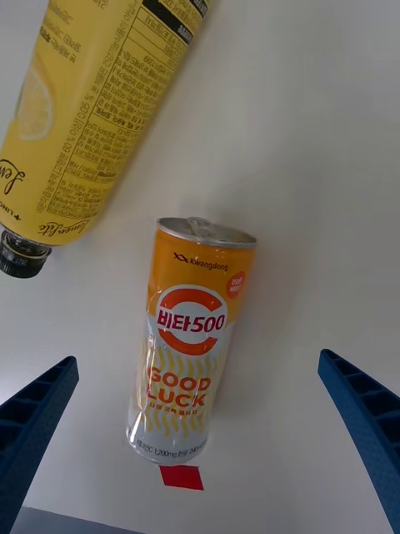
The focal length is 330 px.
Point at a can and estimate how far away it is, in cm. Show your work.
Location: (190, 338)
Opposite edges: (145, 336), (227, 351)
Size in the image = sqrt((227 - 145)**2 + (351 - 336)**2) = 83 px
Physical size ~ 4.3 cm
Distance = focal length * physical size / size in the image = 330 * 4.3 / 83 = 17.1 cm
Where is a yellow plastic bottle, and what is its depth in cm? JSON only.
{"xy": [92, 108], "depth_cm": 15.4}
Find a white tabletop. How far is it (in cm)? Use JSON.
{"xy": [317, 167], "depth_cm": 16.4}
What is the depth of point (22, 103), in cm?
16.0
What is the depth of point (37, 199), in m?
0.176
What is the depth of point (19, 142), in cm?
16.4
